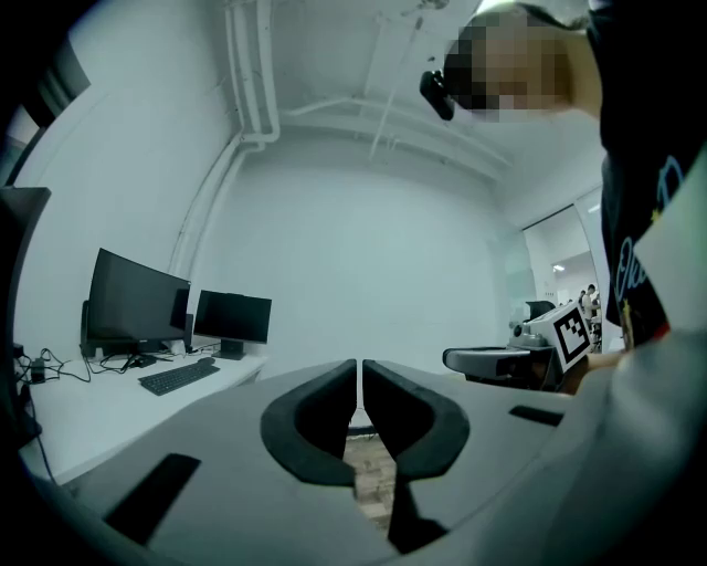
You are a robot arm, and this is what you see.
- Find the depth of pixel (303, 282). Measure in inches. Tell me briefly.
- The depth of pixel (303, 282) is 57.1in.
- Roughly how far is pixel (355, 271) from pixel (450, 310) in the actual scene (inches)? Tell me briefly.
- From pixel (355, 271) to pixel (450, 310) it is 45.5in.
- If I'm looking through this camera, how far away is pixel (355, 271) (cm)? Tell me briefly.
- The distance between the lens and pixel (355, 271) is 158.2cm.
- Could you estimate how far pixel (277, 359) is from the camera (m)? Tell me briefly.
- Looking through the camera, pixel (277, 359) is about 1.249m away.
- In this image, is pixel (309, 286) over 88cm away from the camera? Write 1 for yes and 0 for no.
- 1
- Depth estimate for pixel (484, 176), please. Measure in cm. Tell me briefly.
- Along the camera's viewing axis, pixel (484, 176) is 243.5cm out.
